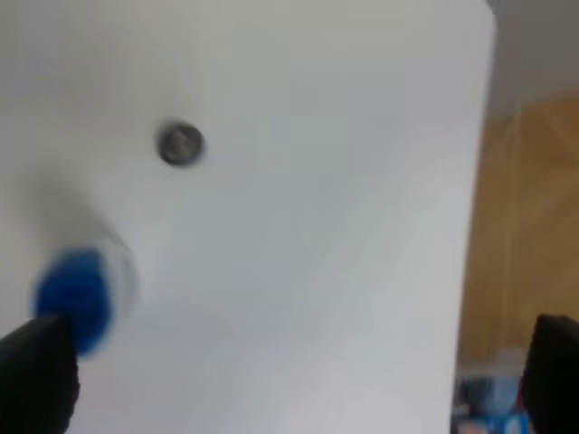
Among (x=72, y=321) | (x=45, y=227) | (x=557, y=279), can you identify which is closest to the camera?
(x=72, y=321)

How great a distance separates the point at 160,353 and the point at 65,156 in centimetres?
15.9

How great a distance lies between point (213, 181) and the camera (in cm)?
42.1

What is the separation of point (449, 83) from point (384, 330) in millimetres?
216

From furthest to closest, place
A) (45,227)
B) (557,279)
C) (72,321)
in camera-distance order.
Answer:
(557,279)
(45,227)
(72,321)

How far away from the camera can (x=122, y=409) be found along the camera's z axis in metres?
0.39

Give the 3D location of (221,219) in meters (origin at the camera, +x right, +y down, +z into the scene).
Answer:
(-0.051, -0.001, 0.420)

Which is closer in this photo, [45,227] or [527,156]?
[45,227]

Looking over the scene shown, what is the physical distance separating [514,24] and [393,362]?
38.5 cm

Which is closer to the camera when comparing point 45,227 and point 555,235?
point 45,227

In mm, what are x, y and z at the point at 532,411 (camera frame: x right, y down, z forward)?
(52, 41, 118)

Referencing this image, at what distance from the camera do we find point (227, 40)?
0.43 meters

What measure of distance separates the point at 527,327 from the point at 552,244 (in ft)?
0.69

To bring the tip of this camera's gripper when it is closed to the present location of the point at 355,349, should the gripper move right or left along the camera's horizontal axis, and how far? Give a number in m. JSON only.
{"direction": "right", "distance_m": 0.049}

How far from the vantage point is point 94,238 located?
40.0 cm

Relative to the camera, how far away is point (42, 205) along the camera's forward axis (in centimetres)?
39.5

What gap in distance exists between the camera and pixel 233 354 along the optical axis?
16.23 inches

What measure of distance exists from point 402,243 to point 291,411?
0.16m

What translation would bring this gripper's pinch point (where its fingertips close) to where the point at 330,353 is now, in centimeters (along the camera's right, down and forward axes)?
(2.9, 7.3, 30.8)

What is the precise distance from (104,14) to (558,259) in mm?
1235

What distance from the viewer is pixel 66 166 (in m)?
0.40

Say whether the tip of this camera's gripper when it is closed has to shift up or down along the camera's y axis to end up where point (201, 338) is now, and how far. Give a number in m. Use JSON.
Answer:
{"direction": "down", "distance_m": 0.058}

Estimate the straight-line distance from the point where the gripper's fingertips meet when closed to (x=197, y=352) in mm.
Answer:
304

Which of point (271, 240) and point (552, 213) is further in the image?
point (552, 213)

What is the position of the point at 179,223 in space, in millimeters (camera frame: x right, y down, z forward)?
(-82, 3, 413)

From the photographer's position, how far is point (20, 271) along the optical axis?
387 millimetres

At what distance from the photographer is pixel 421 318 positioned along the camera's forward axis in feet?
1.46
